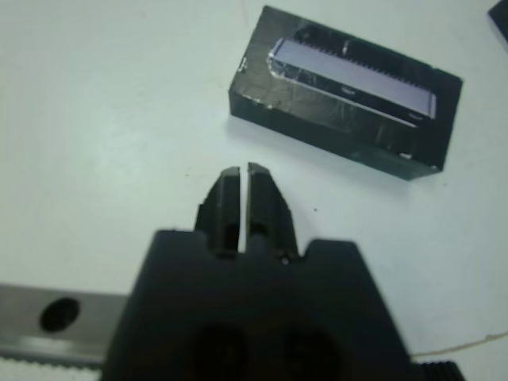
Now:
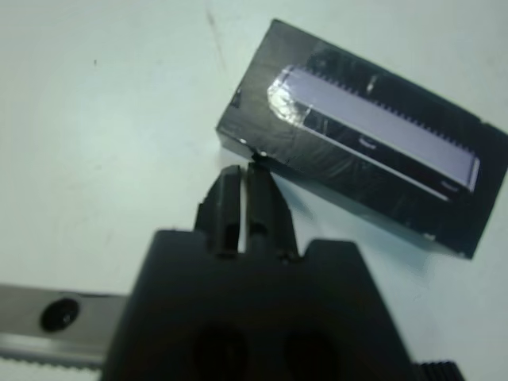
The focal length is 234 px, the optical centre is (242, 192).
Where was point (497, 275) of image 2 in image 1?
[472, 212]
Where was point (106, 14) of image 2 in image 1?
out of view
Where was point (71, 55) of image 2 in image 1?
[129, 15]
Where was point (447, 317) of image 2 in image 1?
[429, 242]
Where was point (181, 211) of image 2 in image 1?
[212, 142]
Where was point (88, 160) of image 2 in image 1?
[137, 97]
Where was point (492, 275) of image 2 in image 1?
[468, 211]
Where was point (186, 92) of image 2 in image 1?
[223, 50]
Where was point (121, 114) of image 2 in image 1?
[167, 63]
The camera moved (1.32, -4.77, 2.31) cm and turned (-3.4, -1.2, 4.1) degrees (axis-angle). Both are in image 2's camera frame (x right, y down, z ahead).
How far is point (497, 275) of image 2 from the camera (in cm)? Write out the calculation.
Match in image 1: (472, 212)
Lens distortion: too large to triangulate
Depth ~ 11.3 cm
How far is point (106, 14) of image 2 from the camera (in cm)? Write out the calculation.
Match in image 1: out of view, so can't triangulate
Depth ~ 13.0 cm
